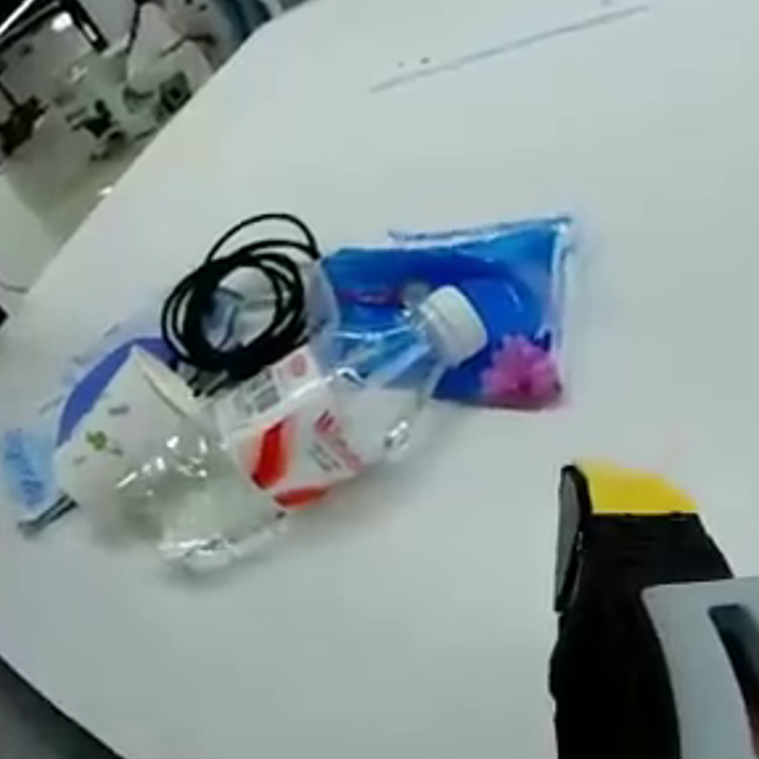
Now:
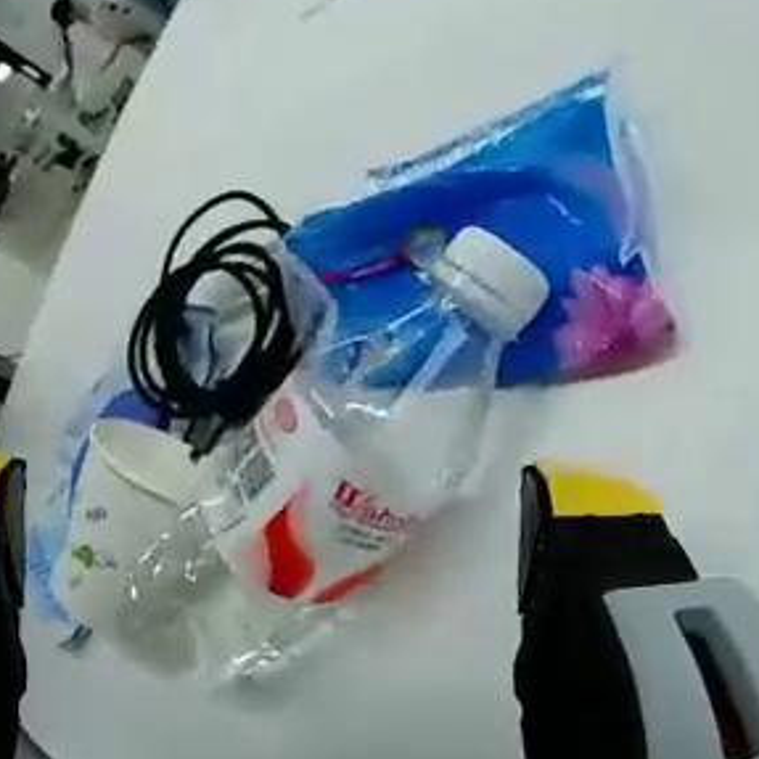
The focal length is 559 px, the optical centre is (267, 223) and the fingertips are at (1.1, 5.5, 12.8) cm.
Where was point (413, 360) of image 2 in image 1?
[383, 362]
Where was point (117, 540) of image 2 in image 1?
[128, 435]
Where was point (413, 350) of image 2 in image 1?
[386, 355]
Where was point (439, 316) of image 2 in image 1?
[412, 336]
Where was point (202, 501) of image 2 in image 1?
[218, 413]
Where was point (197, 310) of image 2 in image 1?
[227, 293]
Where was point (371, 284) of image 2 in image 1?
[369, 309]
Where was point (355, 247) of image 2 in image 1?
[366, 279]
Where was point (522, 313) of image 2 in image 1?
[465, 351]
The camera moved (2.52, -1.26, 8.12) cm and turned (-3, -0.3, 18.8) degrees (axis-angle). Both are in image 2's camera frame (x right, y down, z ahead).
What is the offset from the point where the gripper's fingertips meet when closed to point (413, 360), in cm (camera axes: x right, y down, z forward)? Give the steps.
In image 1: (383, 362)
Lens distortion: small
With the camera's turn undone = (383, 362) rotated by (3, 0.3, -18.8) degrees = (418, 287)
Shift in y = 287 - 360 = -73 px
Pixels from centre = 287 - 223 = 64 px
Depth = (focal length * move down - pixels from centre * move ahead) / shift = (559 * (-1.26) - 64 * 8.12) / (-73) = (-704.34 - 519.68) / (-73) = -1224.02 / (-73) = 16.8 cm
Right of the camera ≈ 4.6 cm
Down from the camera ≈ 4.3 cm
From the fingertips = (right, down, depth) - fingertips = (4.6, 4.3, 16.8) - (1.1, 5.5, 12.8) = (3.5, -1.2, 4.0) cm
Between the fingers? no
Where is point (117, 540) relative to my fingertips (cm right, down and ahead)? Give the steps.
In image 1: (128, 435)
Lens distortion: too large to triangulate
Depth ≈ 17.9 cm
Right of the camera ≈ -5.6 cm
Down from the camera ≈ 11.8 cm
From the fingertips = (right, down, depth) - fingertips = (-5.6, 11.8, 17.9) - (1.1, 5.5, 12.8) = (-6.7, 6.3, 5.1) cm
Between the fingers? no
